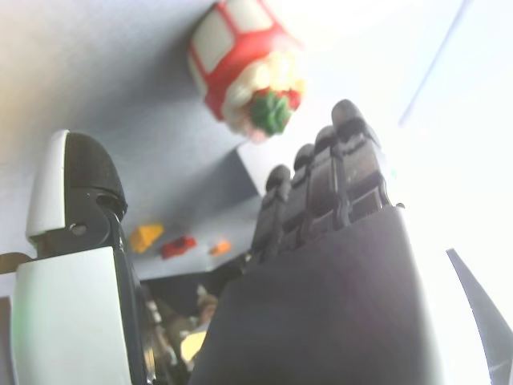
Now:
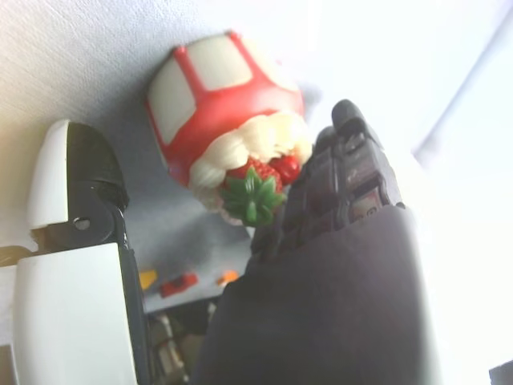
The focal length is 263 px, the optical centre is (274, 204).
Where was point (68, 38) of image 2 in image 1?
out of view
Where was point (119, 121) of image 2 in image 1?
[164, 62]
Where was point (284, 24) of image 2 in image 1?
out of view
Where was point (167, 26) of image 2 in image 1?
out of view
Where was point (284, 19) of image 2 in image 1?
out of view
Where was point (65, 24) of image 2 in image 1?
out of view
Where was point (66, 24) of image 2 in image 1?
out of view
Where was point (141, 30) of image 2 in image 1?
out of view
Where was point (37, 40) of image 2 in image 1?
out of view
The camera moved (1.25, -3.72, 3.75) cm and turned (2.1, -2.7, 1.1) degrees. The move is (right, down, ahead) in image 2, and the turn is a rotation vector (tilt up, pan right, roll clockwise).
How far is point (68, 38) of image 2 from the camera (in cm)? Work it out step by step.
Same point in image 1: out of view, so can't triangulate
Estimated depth ≈ 8.3 cm
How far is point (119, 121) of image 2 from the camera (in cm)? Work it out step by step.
Same point in image 1: (164, 62)
Lens distortion: small
With the camera's turn undone = (164, 62) rotated by (-2.1, 2.7, -1.1) degrees = (178, 79)
Disparity in x = 178 − 119 = 59 px
Pixels from centre = 178 − 274 = -96 px
Depth = (focal length × move right − pixels from centre × move ahead) / disparity = (263 × 1.25 − (-96) × 3.75) / 59 = (328.75 − (-360)) / 59 = 688.75 / 59 = 11.7 cm
